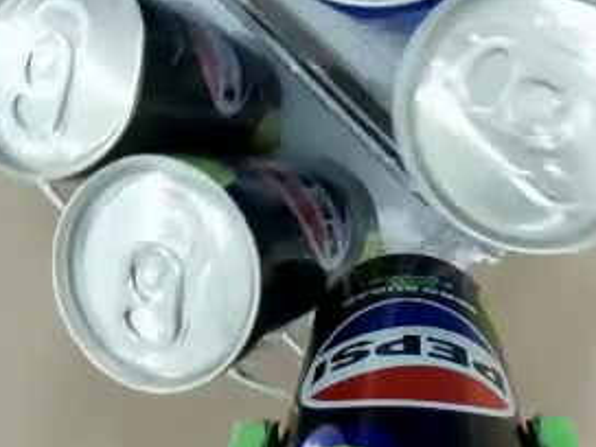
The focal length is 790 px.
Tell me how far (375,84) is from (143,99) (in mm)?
124

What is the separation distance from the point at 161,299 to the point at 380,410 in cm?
6.2

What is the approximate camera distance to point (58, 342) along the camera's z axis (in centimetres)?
32.6

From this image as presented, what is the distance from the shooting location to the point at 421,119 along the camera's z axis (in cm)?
14.0

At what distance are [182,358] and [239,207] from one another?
0.115 feet

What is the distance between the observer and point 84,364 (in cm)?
32.5

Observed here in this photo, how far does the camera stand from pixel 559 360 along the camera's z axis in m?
0.281

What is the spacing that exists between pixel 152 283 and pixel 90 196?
0.94 inches

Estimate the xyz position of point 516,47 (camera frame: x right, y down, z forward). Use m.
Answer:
(0.038, -0.032, 0.134)

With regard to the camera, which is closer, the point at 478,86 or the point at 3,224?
the point at 478,86

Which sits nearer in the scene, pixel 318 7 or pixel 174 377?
pixel 174 377

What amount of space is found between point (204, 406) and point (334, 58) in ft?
0.484

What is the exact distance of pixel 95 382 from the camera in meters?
0.325

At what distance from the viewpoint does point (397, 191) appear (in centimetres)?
28.1

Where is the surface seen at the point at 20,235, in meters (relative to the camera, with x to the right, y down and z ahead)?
(-0.118, 0.005, 0.323)

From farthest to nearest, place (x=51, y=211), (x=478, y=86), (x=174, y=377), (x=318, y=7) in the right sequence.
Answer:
(x=51, y=211)
(x=318, y=7)
(x=174, y=377)
(x=478, y=86)

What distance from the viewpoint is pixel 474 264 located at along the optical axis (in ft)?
0.928

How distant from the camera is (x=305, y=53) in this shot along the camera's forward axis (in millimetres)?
282

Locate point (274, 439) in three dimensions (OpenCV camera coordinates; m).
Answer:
(-0.005, 0.040, 0.144)

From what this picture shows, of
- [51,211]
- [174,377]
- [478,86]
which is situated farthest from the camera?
[51,211]

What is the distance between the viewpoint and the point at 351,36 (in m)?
0.274

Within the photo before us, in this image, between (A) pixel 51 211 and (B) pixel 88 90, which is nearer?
(B) pixel 88 90

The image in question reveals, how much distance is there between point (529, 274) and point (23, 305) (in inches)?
8.26
